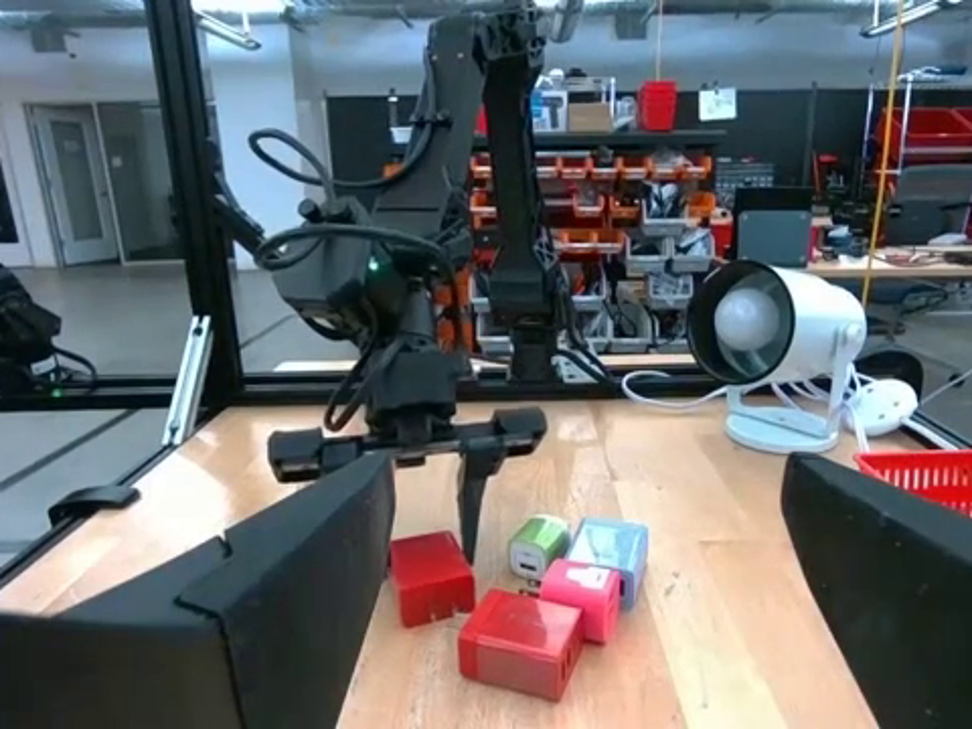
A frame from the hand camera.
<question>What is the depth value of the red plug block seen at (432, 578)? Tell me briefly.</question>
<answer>37.6 centimetres, roughly.</answer>
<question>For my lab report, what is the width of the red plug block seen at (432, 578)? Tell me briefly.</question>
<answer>Maybe 4.2 centimetres.</answer>
